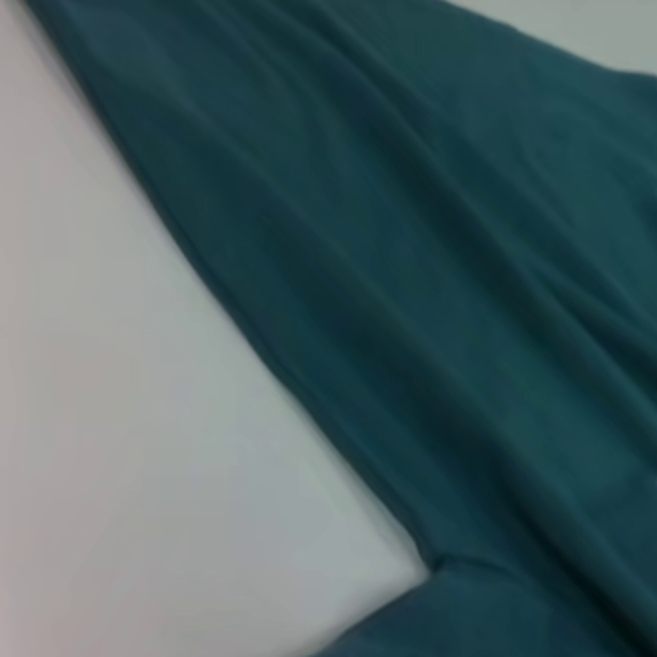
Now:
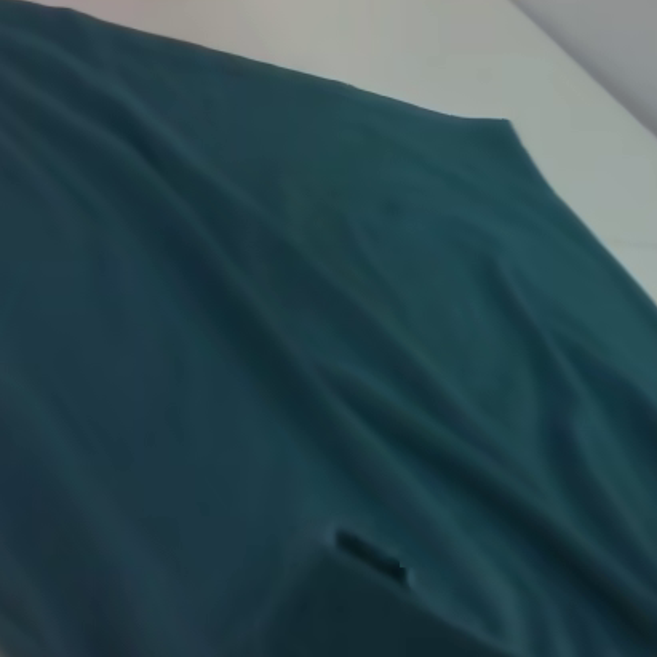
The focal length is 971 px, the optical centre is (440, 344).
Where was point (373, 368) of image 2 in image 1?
[552, 262]
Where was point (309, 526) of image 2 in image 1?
[507, 374]
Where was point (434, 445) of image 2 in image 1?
[612, 331]
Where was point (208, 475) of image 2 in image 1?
[419, 317]
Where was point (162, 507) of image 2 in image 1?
[384, 333]
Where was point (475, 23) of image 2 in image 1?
out of view
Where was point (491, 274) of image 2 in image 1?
[652, 205]
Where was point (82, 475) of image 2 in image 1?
[317, 295]
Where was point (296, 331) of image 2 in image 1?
[485, 218]
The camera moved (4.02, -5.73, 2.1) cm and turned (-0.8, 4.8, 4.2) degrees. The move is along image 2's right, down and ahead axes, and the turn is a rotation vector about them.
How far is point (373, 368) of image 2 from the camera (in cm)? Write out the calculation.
In image 1: (552, 262)
Lens distortion: small
Corrected for the turn = (552, 262) rotated by (0.8, -4.8, -4.2) degrees = (464, 244)
Disparity in y = 244 − 368 = -124 px
Pixels from centre = 244 − 344 = -100 px
Depth = (focal length × move down − pixels from centre × move ahead) / disparity = (971 × (-5.73) − (-100) × 2.1) / (-124) = (-5563.83 − (-210)) / (-124) = -5353.83 / (-124) = 43.2 cm
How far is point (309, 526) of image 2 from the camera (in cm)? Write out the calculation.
In image 1: (507, 374)
Lens distortion: small
Corrected for the turn = (507, 374) rotated by (0.8, -4.8, -4.2) degrees = (427, 358)
Disparity in y = 358 − 526 = -168 px
Pixels from centre = 358 − 344 = 14 px
Depth = (focal length × move down − pixels from centre × move ahead) / disparity = (971 × (-5.73) − 14 × 2.1) / (-168) = (-5563.83 − 29.4) / (-168) = -5593.23 / (-168) = 33.3 cm
